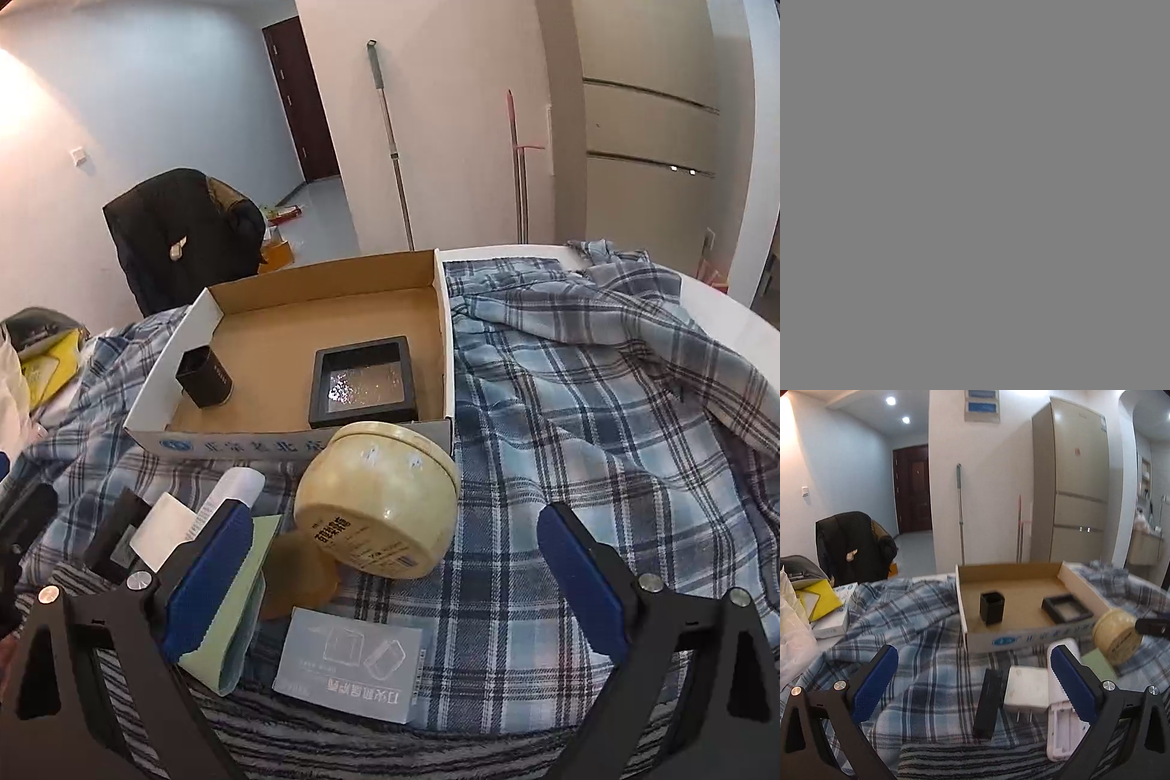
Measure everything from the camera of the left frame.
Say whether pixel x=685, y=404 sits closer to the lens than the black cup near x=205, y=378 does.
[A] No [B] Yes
[B] Yes
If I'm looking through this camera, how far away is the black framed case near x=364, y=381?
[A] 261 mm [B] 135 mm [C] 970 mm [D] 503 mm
[A] 261 mm
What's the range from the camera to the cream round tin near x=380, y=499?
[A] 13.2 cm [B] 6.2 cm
[A] 13.2 cm
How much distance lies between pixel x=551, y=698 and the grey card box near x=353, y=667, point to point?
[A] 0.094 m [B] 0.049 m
[A] 0.094 m
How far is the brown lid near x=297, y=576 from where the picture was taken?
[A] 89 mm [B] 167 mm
[B] 167 mm
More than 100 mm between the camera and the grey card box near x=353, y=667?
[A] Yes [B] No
[A] Yes
